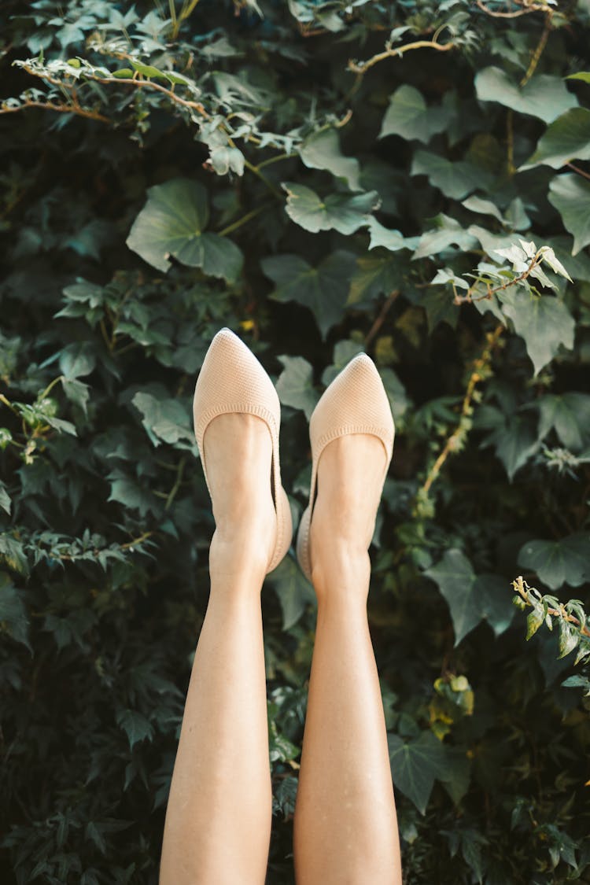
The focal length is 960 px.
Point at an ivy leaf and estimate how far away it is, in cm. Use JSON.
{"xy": [182, 232], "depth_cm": 103.6}
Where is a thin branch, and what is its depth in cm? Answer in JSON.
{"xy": [464, 410], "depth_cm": 105.7}
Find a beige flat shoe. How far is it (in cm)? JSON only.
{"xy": [246, 397], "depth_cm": 89.1}
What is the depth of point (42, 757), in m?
0.958
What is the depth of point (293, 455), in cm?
105.9
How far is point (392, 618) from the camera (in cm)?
109.7
